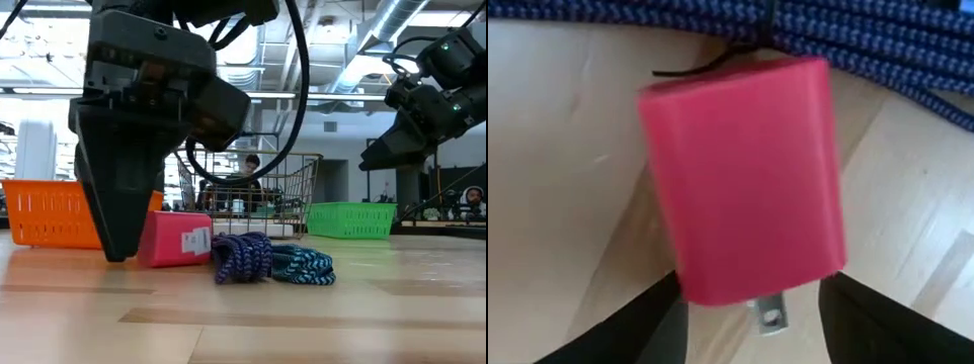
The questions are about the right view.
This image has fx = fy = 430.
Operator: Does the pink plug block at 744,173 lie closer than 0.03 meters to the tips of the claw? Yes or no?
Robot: No.
